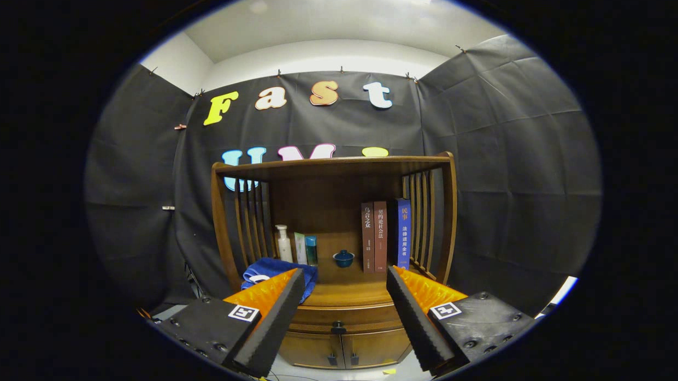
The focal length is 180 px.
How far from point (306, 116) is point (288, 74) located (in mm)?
563

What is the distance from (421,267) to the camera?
0.466 m

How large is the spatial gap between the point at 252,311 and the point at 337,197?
2.053ft

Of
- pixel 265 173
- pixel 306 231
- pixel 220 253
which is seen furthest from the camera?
pixel 306 231

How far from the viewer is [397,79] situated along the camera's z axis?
117.7 cm

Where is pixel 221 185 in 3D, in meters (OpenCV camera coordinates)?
(-0.282, -0.017, 0.362)

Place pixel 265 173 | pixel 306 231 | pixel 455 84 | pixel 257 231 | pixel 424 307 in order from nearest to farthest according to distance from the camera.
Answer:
1. pixel 424 307
2. pixel 265 173
3. pixel 257 231
4. pixel 306 231
5. pixel 455 84

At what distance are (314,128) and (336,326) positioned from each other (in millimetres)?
1156

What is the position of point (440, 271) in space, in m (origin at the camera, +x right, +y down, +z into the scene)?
(0.240, 0.218, 0.333)

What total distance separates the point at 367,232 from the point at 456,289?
2.737 feet

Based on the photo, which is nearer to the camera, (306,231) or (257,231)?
(257,231)

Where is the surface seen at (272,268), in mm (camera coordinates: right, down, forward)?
(-190, 249, 435)

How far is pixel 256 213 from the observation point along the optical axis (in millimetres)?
543

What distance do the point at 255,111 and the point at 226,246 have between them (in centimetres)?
112.0

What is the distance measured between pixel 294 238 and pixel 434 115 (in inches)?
49.47

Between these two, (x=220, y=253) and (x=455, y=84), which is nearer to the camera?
(x=220, y=253)

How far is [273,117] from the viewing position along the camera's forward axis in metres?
1.073

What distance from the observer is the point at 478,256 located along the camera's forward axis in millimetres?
651

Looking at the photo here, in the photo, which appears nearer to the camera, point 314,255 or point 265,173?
point 265,173

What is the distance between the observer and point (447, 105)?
3.022 ft

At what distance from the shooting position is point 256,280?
0.351m

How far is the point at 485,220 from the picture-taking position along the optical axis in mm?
652

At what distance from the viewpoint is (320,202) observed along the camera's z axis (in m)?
0.686
